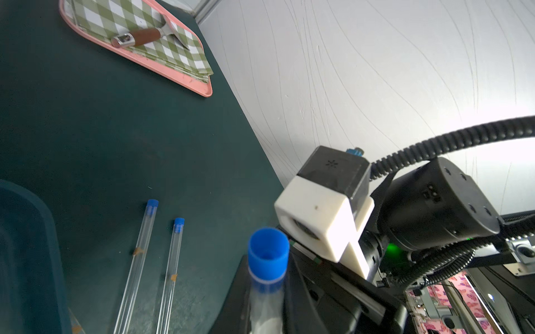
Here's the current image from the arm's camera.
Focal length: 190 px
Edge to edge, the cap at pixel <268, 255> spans 14 millimetres.
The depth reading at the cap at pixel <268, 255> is 66 millimetres.
